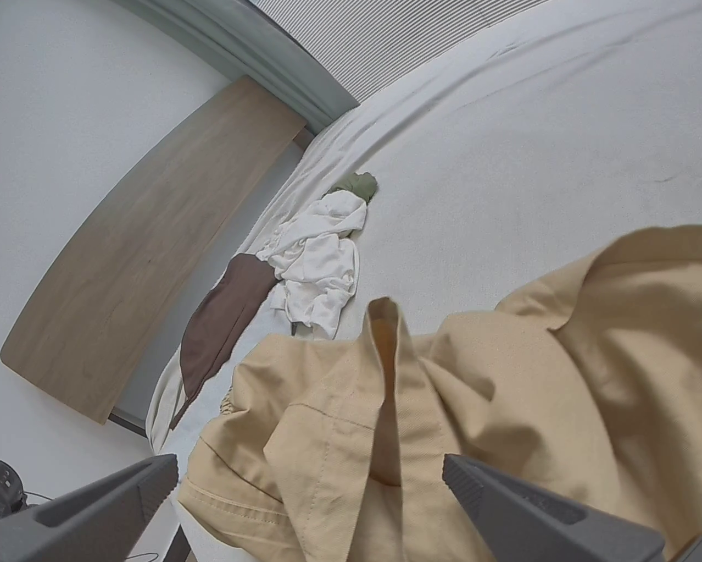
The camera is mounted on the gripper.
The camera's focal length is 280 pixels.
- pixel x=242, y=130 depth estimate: 42.8in
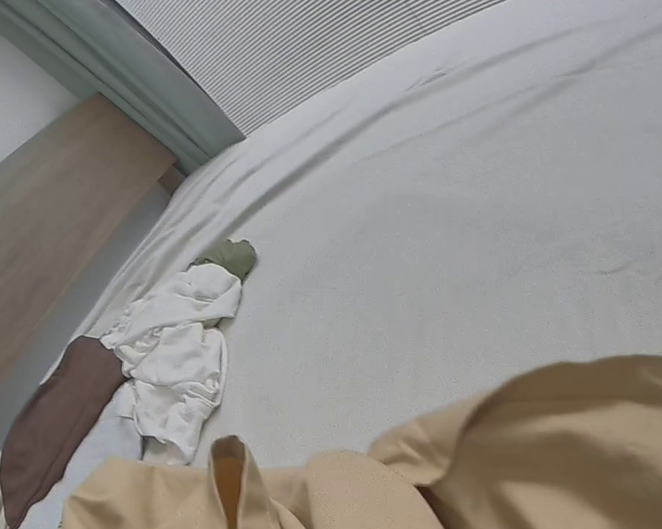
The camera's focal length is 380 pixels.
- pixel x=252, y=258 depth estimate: 19.9in
